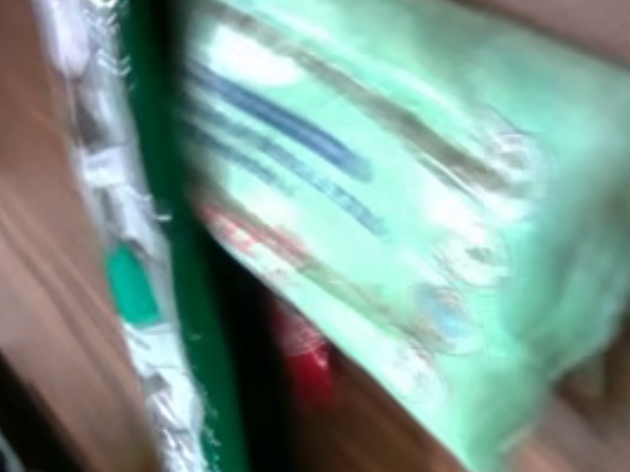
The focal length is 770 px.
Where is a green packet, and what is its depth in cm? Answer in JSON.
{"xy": [461, 178], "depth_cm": 12.7}
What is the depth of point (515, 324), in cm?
13.0
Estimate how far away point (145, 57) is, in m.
0.175
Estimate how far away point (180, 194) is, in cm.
18.3
